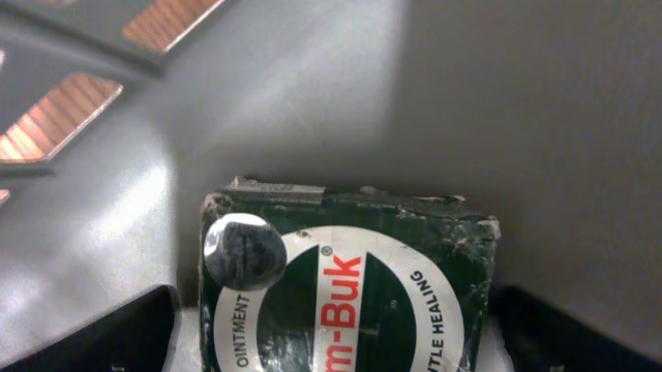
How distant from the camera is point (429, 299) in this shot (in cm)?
7.2

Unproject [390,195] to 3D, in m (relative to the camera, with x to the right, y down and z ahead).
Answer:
(0.014, 0.002, 0.086)

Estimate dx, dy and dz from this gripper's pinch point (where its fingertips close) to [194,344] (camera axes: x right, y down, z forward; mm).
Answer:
(-42, 15, 6)

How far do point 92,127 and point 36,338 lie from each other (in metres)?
0.074

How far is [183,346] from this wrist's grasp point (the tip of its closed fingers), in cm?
4.8

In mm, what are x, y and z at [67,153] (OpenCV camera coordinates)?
(-63, -8, 78)

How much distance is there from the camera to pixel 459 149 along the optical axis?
0.292 feet

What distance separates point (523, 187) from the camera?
9.1 cm

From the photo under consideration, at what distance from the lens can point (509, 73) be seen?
3.34 inches

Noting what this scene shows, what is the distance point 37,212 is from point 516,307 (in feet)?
0.405

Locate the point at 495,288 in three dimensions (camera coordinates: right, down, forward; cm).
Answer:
(4.6, 2.9, 9.5)

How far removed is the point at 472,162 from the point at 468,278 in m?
0.033

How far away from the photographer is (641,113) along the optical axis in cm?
8.6

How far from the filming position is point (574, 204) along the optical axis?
0.299ft

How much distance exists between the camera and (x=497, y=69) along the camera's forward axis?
0.085 m

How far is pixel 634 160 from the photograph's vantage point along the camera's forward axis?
8.8cm

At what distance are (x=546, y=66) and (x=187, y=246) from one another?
107 mm

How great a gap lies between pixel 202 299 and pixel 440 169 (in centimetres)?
6.7

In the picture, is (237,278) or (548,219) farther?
(548,219)

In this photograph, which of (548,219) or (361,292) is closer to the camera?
(361,292)

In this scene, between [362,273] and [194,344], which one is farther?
[194,344]

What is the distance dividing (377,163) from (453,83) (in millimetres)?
28

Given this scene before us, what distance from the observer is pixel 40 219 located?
87mm

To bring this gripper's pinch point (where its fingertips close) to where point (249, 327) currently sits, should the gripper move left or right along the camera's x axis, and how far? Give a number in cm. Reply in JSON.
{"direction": "left", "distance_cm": 1.8}
